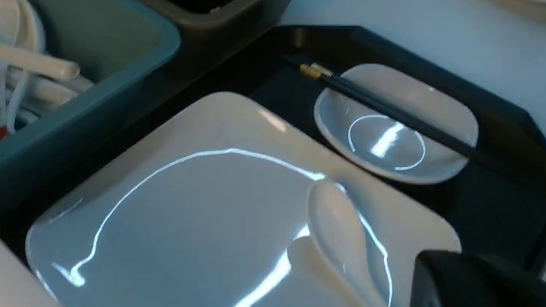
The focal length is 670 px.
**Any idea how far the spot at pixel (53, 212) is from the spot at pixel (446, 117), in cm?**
33.4

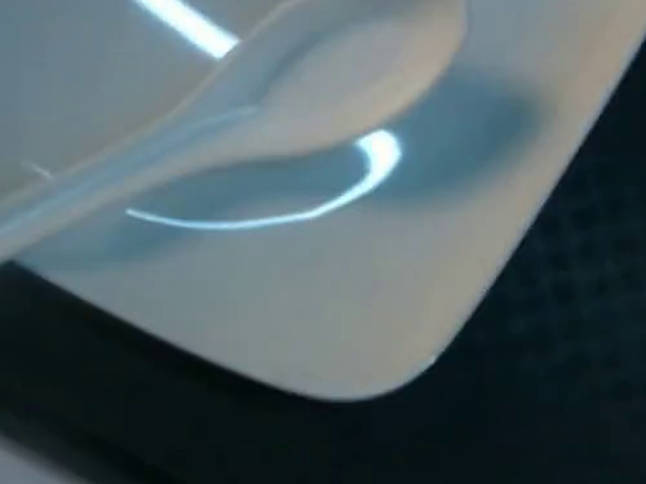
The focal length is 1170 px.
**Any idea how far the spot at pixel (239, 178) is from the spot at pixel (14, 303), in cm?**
6.9

